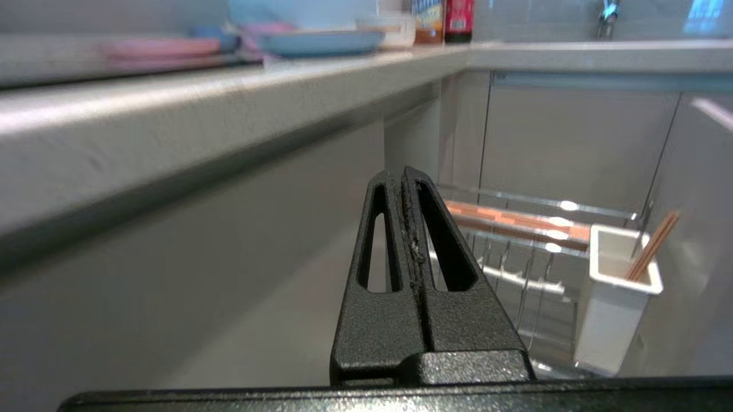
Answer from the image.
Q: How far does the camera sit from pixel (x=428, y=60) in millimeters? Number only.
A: 514
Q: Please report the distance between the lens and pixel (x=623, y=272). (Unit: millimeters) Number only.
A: 507
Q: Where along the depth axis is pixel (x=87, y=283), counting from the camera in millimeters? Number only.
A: 201
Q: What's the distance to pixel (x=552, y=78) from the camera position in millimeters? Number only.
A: 678
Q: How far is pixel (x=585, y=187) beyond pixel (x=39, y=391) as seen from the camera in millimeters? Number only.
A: 540
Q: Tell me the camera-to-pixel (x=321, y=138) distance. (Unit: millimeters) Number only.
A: 362
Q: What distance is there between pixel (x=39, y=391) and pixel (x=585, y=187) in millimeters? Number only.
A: 828
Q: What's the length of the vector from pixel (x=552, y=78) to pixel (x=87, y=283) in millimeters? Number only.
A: 749
